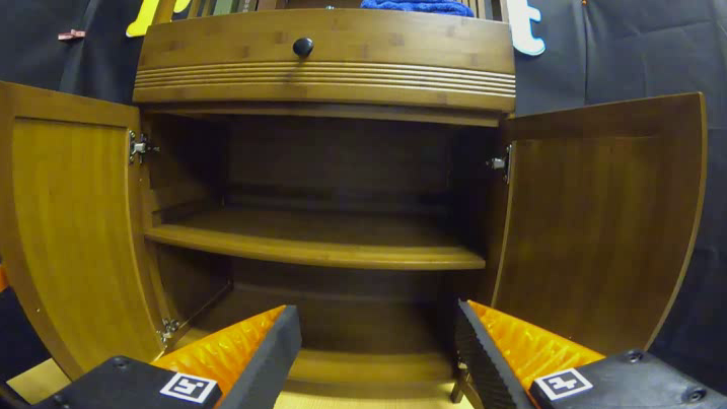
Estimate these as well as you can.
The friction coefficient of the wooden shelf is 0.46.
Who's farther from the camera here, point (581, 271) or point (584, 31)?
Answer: point (584, 31)
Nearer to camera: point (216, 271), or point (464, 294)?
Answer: point (464, 294)
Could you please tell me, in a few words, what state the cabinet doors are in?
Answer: Both wide open
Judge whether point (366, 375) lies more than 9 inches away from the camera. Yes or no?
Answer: Yes.
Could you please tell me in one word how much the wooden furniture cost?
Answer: Unknown
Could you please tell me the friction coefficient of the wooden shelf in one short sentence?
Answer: The friction coefficient of the wooden shelf is 0.46.
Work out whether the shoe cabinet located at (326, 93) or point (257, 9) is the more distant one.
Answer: point (257, 9)
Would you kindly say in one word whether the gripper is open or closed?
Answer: Open
